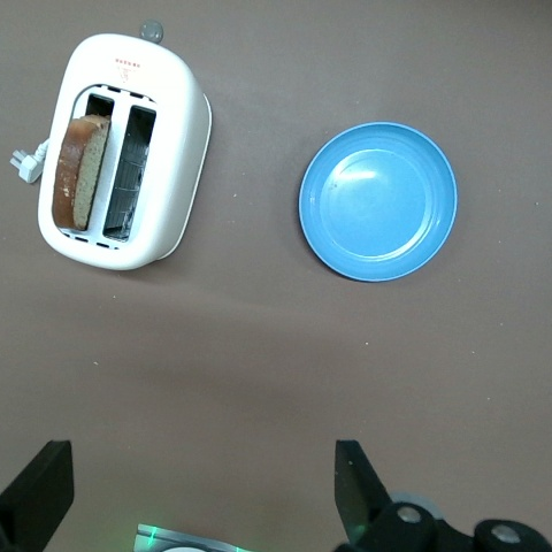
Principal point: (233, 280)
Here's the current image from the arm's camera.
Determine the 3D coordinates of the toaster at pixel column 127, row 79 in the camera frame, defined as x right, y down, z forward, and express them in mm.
(-99, -187, 412)

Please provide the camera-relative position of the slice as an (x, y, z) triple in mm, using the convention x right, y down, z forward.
(-127, -122, 380)

